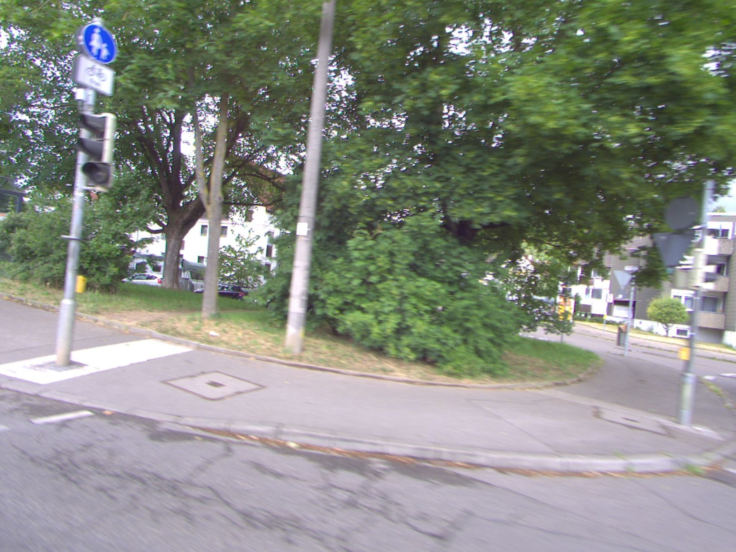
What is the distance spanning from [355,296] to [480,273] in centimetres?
243

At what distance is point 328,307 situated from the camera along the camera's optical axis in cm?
855

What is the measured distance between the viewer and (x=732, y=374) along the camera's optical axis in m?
18.8

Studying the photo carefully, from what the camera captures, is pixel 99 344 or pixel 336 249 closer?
pixel 99 344

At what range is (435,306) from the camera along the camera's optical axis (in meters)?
8.42

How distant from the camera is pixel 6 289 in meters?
10.7

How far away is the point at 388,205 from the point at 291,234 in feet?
6.96

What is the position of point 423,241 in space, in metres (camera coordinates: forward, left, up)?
(8.31, -1.02, 0.60)

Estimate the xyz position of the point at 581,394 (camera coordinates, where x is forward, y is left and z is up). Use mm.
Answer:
(8590, -4065, -2180)

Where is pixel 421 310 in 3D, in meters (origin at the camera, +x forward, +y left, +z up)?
(8.47, -1.00, -0.62)

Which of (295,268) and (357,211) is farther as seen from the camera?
(357,211)

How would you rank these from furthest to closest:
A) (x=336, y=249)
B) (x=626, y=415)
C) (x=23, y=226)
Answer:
(x=23, y=226)
(x=336, y=249)
(x=626, y=415)

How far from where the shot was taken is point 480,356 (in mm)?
8771

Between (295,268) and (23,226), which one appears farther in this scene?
(23,226)

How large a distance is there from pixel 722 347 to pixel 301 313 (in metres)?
35.9

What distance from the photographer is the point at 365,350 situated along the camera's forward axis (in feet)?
29.2

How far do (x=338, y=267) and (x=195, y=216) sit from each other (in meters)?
14.4

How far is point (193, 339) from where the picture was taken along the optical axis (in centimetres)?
788

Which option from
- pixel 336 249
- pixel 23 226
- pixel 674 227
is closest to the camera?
pixel 674 227

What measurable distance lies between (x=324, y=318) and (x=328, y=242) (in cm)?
177

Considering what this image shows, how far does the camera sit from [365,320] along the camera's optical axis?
787cm

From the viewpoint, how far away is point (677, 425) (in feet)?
23.9

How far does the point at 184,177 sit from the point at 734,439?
23699 mm
